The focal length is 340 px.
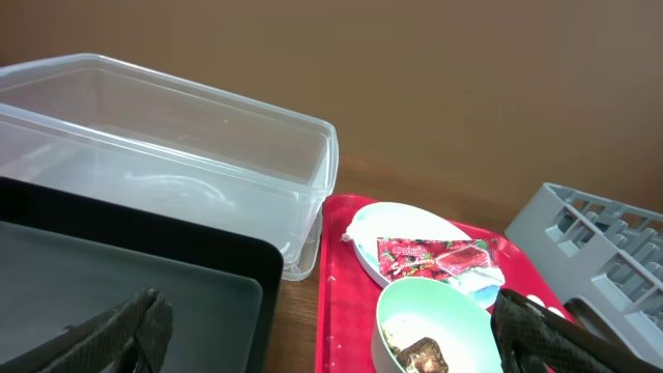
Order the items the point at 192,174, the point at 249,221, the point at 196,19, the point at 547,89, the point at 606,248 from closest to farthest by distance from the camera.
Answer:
1. the point at 192,174
2. the point at 249,221
3. the point at 606,248
4. the point at 196,19
5. the point at 547,89

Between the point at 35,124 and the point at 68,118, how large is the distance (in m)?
0.161

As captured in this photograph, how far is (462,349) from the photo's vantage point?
290 millimetres

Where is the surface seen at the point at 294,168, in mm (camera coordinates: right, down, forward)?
(-51, -26, 458)

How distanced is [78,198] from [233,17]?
1.190 ft

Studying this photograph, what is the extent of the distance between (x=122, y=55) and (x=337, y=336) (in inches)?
21.40

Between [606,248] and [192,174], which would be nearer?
[192,174]

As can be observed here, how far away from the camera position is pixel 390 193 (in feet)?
1.799

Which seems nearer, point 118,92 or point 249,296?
point 249,296

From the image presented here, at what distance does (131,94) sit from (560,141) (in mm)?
703

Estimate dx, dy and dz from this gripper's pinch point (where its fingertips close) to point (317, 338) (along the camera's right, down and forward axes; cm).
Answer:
(-1.1, 9.0, 18.1)

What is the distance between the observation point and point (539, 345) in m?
0.074

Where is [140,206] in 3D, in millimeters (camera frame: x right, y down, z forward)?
(-171, 17, 298)

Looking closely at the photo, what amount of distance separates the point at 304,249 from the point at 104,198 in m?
0.190

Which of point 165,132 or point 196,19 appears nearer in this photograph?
point 165,132

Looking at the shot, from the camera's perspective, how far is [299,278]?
1.076 feet

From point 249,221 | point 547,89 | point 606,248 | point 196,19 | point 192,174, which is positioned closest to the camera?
point 192,174

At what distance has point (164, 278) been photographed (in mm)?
284

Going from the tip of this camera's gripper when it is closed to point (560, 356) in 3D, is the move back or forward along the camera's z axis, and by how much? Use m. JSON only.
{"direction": "back", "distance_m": 0.028}

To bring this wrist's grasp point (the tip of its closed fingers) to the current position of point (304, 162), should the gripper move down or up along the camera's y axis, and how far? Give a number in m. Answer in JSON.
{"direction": "up", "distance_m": 0.068}

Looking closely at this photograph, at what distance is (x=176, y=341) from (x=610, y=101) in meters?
0.736

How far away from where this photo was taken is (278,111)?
42.0 centimetres

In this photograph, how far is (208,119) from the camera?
42.6cm

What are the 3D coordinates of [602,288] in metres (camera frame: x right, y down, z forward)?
(0.310, 0.116, 0.382)

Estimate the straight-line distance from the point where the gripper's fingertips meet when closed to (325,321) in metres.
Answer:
0.219

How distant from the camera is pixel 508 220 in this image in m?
0.600

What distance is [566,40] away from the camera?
53.2 cm
